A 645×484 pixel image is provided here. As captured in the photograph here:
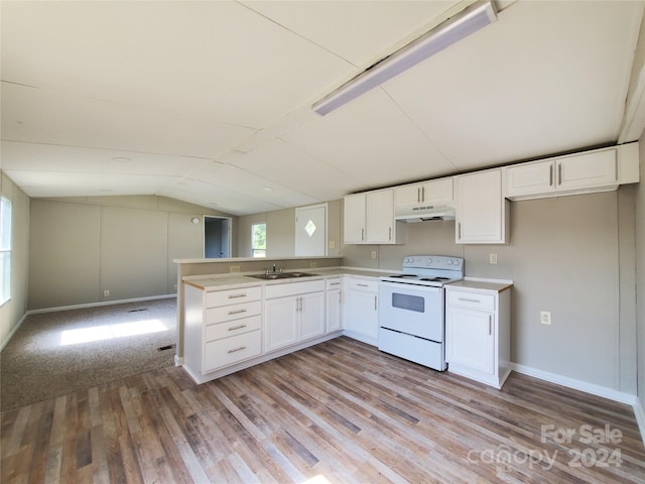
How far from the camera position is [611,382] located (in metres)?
2.39

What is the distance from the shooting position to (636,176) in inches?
82.7

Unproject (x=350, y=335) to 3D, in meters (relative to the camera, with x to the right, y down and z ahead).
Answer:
(0.41, 1.38, 3.92)

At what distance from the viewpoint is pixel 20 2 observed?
3.40ft

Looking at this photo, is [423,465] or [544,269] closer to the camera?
[423,465]

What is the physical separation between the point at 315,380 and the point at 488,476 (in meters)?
1.53

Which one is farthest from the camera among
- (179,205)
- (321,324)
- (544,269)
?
(179,205)

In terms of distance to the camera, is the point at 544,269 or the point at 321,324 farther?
the point at 321,324

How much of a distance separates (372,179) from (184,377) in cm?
325

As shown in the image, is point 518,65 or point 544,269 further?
point 544,269

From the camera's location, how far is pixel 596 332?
2465 millimetres

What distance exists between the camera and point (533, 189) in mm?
2541

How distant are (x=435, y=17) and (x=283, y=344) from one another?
3.17 meters

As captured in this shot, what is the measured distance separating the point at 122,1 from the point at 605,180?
3428mm

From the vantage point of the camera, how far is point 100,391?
2424 mm

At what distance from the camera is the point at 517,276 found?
2877 millimetres

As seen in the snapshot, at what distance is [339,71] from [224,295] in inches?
86.8

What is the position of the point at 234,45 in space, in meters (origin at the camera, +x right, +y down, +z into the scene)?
(-0.48, -1.06, 1.42)

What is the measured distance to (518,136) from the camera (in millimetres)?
2260

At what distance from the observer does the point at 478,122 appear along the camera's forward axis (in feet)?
7.00

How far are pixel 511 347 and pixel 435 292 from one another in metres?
1.04

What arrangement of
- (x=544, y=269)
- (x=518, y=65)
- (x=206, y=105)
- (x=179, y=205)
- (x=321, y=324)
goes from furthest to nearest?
(x=179, y=205), (x=321, y=324), (x=544, y=269), (x=206, y=105), (x=518, y=65)

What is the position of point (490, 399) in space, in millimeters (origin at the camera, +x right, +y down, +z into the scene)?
(1493, 1403, 2348)
